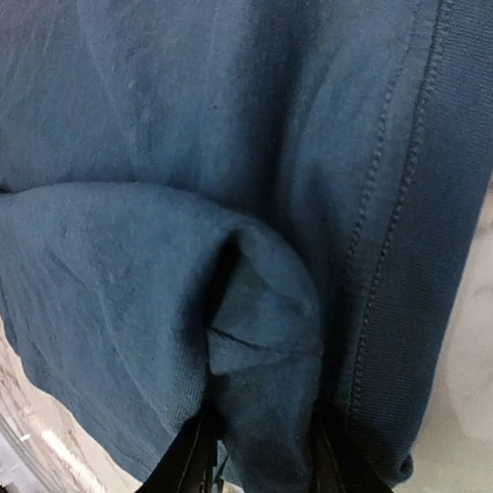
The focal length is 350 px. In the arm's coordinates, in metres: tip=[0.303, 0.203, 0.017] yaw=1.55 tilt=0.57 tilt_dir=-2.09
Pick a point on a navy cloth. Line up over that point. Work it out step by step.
Navy cloth: at (214, 199)
Going straight down, the gripper lands at: (258, 424)
Gap right in the image: about -0.015 m
Gap up in the image: about 0.063 m
Image right, in the arm's axes = (cos(yaw), sin(yaw)) = (cos(1.55), sin(1.55)) = (0.021, 1.000)
Image up, in the arm's axes = (-sin(yaw), cos(yaw)) = (-1.000, 0.021)
Move = gap right * image right + gap up * image up = -0.015 * (0.021, 1.000) + 0.063 * (-1.000, 0.021) = (-0.063, -0.014) m
Target = tip + move = (0.303, 0.203) + (-0.063, -0.014) = (0.240, 0.189) m
Length of the move = sqrt((-0.063)^2 + (-0.014)^2) = 0.065 m
Lined up before moving (within 0.02 m)? 0.065 >= 0.02, so no
